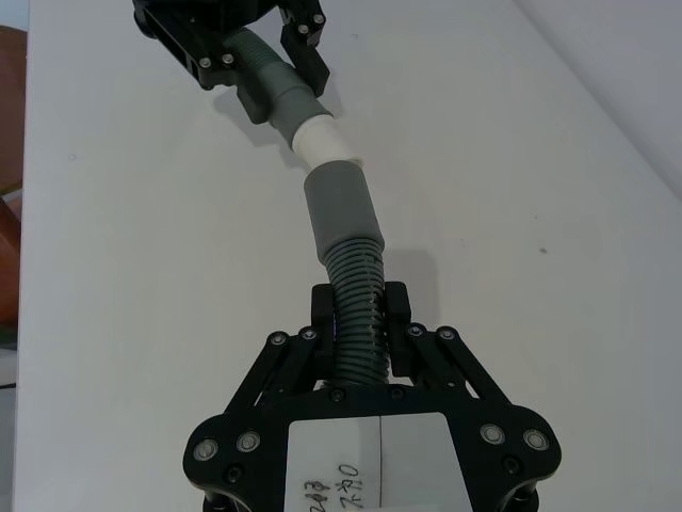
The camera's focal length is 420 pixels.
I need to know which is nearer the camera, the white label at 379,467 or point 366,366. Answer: The white label at 379,467 is closest.
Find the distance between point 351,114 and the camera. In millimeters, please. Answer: Close to 366 millimeters.
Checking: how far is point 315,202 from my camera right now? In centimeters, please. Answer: Somewhere near 19.0 centimeters.
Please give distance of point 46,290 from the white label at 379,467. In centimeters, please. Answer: Estimated: 28.7 centimeters.
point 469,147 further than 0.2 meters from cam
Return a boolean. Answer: true
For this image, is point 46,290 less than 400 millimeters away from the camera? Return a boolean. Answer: true
